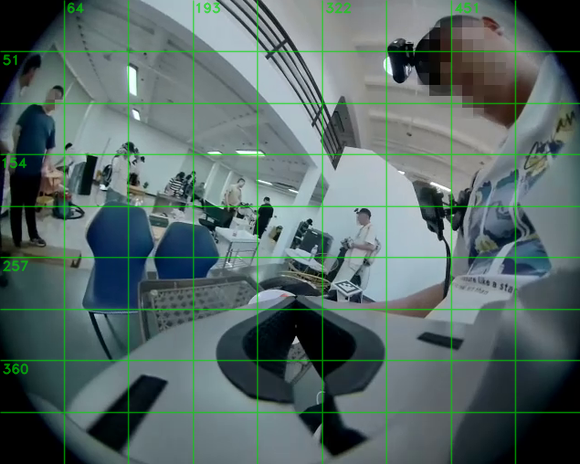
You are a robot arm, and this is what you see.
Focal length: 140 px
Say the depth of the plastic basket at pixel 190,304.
I'd estimate 0.46 metres.

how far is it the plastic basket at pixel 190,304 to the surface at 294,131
Close to 2.45 metres.

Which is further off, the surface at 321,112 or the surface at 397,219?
The more distant is the surface at 397,219.

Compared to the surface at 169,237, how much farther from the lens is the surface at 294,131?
Around 1.23 metres deeper.

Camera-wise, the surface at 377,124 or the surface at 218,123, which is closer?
The surface at 218,123 is closest.

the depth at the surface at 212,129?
Looks like 2.91 metres.

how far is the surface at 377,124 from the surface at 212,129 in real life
Looks like 5.91 metres.

